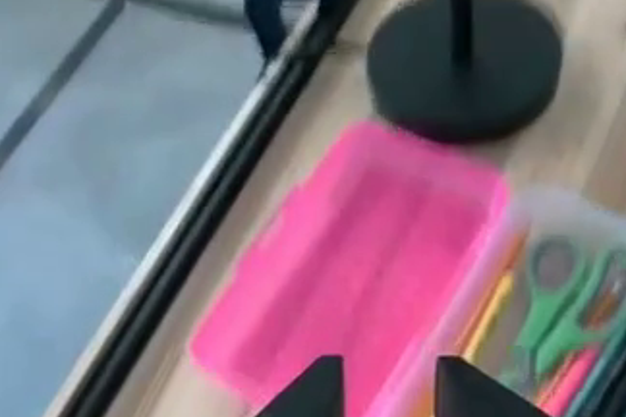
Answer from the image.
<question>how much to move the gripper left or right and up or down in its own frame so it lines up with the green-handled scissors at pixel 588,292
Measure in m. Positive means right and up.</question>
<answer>(+0.145, -0.086)</answer>
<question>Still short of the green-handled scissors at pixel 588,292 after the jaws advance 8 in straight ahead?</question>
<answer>Yep</answer>
